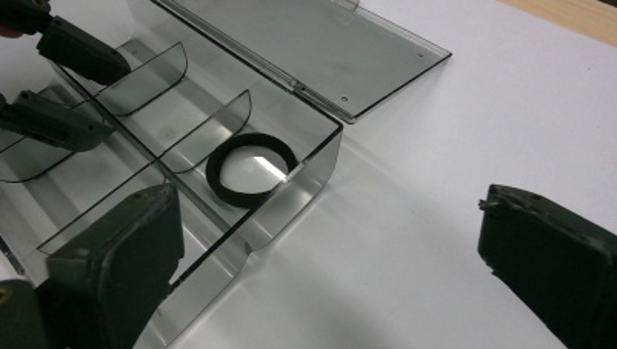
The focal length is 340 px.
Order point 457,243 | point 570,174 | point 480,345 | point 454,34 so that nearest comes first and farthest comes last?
1. point 480,345
2. point 457,243
3. point 570,174
4. point 454,34

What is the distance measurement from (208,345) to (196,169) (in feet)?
0.290

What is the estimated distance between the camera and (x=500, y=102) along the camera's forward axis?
21.0 cm

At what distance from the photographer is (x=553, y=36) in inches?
9.49

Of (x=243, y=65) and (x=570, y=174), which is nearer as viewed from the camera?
(x=243, y=65)

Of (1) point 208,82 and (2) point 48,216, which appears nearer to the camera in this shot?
(2) point 48,216

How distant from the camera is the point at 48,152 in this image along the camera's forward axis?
0.175 m

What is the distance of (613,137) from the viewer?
0.646 ft

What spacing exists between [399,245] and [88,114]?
0.177 m

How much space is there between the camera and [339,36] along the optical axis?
0.241 meters

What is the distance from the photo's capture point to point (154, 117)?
200 mm

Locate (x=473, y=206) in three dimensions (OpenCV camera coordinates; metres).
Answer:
(0.085, 0.017, 0.174)

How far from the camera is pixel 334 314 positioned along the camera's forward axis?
147 mm

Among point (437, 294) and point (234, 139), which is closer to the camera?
point (437, 294)

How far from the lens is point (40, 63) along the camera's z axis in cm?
20.0

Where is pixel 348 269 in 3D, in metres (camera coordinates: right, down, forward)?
(0.019, 0.045, 0.157)

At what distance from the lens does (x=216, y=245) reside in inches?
4.57

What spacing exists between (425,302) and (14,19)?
231 mm

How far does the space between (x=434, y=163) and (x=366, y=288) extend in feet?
0.263

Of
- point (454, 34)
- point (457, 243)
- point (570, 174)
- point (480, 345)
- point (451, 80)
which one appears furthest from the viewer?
point (454, 34)

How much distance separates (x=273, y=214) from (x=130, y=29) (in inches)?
7.27

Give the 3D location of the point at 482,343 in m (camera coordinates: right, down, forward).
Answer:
(0.074, 0.072, 0.142)

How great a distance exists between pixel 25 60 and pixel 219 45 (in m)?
0.122
